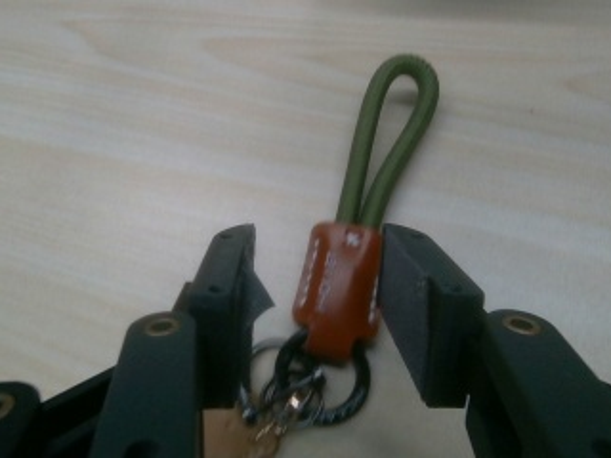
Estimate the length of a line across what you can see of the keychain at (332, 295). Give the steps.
True size ≈ 12.9 cm
Opposite edges: (294, 428), (403, 56)
Apparent size = √((403 - 294)² + (428 - 56)²) = 388 px
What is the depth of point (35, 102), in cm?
19.5
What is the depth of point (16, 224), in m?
0.172
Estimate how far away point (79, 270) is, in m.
0.158
